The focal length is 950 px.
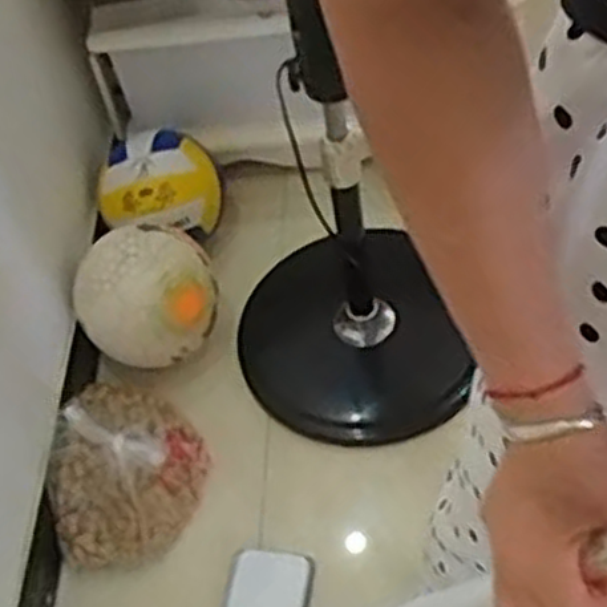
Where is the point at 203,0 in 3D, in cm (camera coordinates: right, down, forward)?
(-14.3, -43.1, 142.6)

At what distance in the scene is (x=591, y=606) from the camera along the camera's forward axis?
465 millimetres

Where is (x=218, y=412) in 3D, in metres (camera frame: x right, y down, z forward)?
(-0.125, 0.161, 1.395)

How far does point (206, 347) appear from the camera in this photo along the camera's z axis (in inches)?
57.52

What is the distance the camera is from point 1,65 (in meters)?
1.303

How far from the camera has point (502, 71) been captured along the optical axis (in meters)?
0.418

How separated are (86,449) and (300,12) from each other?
670 millimetres

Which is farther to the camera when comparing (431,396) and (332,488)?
(431,396)

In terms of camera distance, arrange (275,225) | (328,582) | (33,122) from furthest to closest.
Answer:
(275,225), (33,122), (328,582)

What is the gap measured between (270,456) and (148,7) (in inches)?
26.33

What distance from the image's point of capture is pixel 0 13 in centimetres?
129.0

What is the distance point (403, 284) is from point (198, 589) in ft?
1.783

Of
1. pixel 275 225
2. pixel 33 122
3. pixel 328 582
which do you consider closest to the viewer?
pixel 328 582

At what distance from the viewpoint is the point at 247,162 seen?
1.676 m

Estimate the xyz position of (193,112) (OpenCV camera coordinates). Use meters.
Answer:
(-0.178, -0.305, 1.583)

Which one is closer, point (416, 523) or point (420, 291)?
point (416, 523)

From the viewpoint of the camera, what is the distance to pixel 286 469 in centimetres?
133.9

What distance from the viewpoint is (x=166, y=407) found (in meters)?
1.380

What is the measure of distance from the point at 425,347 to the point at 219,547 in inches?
17.58

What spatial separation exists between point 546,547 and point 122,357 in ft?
3.364

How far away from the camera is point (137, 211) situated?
4.769ft

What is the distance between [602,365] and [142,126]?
1.188 m

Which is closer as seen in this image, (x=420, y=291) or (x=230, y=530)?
(x=230, y=530)
